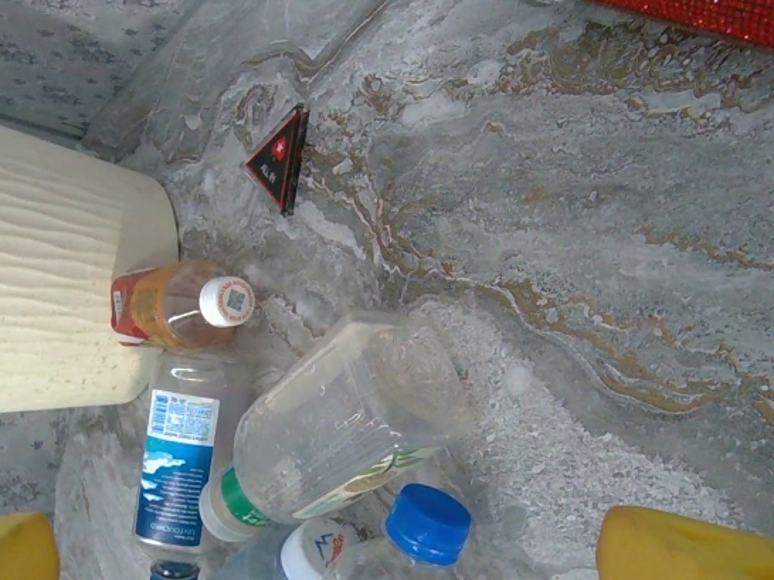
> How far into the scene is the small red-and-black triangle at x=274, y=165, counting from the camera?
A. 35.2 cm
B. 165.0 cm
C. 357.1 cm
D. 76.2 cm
A. 35.2 cm
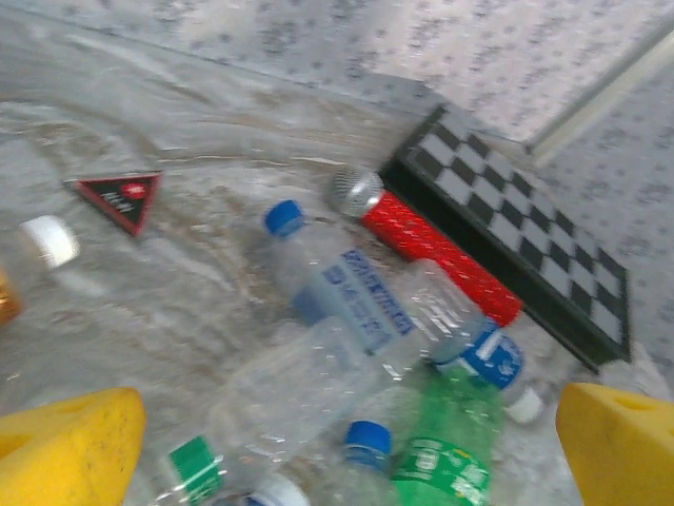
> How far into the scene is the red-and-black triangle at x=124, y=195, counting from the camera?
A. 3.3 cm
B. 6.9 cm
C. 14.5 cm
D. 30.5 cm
D. 30.5 cm
